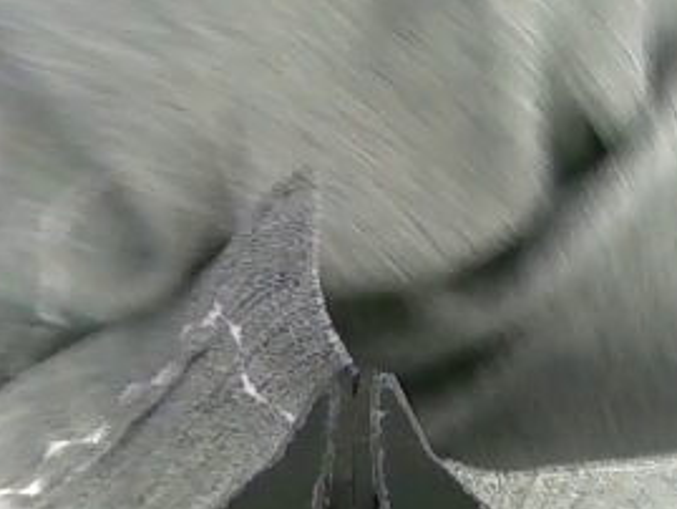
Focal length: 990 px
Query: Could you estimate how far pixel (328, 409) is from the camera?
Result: Roughly 12.7 cm.
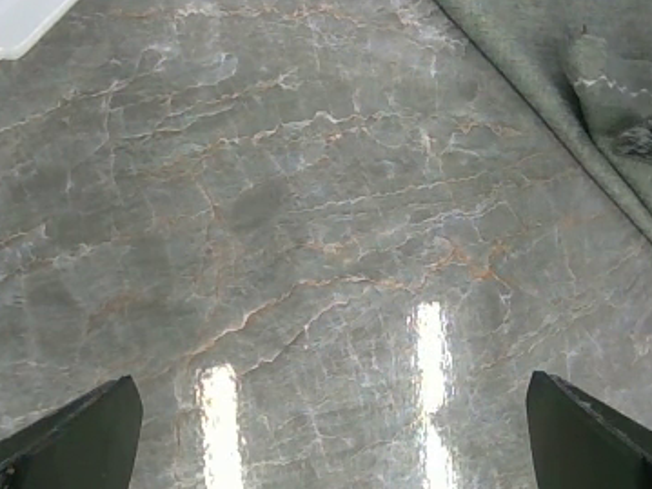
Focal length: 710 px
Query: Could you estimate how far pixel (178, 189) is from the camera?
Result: Roughly 32.7 cm.
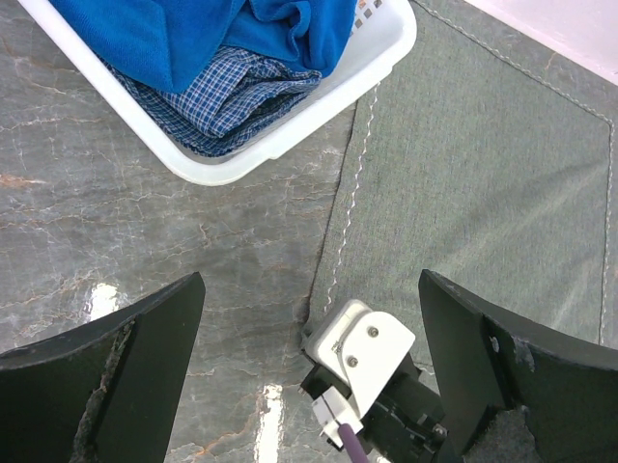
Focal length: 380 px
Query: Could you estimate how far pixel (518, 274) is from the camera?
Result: Roughly 50.4 cm.
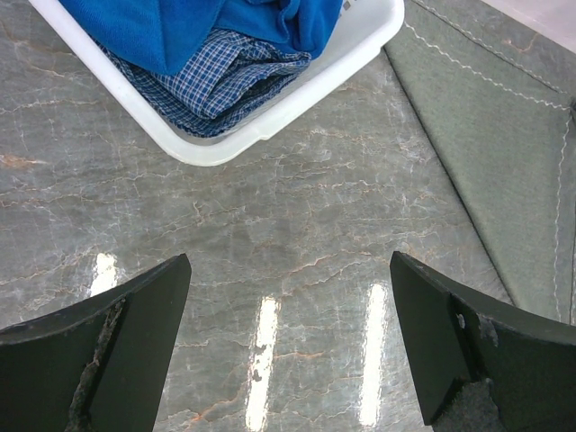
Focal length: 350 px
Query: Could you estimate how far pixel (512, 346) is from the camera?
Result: Roughly 6.7 cm.
